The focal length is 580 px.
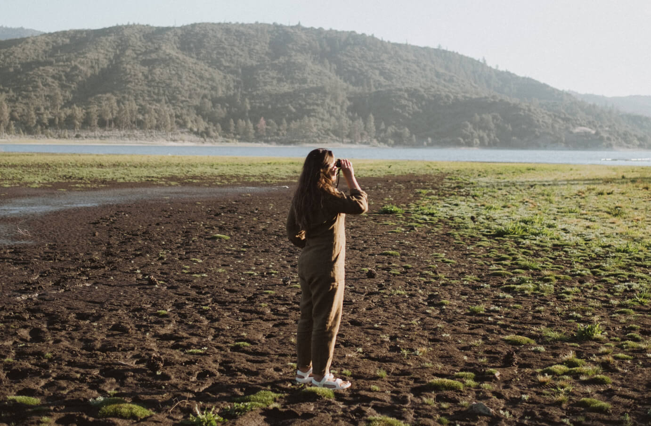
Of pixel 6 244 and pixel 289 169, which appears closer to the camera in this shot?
pixel 6 244

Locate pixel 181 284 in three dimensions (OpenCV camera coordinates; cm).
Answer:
(-234, 116, 944)

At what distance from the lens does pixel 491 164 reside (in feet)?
207

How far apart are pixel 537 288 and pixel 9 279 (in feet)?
28.2

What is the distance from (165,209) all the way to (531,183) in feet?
69.8

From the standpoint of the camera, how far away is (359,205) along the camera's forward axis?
4914 millimetres

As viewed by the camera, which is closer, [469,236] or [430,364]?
[430,364]

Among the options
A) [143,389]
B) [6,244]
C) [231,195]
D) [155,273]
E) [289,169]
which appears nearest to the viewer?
[143,389]

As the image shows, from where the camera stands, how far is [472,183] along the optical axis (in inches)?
1296

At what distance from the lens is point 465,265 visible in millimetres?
11250

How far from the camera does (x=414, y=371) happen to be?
5.76 metres

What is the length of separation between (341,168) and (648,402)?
330cm

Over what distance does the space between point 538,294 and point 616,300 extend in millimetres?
1076

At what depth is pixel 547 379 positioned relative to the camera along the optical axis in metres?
5.45

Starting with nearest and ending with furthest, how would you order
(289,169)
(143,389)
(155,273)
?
1. (143,389)
2. (155,273)
3. (289,169)

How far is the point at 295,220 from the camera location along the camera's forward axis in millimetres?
5000

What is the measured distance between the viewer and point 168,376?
549cm

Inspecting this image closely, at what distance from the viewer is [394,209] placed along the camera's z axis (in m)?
19.0

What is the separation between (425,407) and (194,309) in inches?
160

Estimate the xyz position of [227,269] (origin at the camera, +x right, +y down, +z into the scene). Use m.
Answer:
(-1.79, 1.03, 10.66)

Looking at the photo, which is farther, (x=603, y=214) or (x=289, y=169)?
(x=289, y=169)

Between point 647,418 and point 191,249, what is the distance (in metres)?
9.49

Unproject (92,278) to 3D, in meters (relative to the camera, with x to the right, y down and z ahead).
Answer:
(-3.91, 1.09, 9.73)
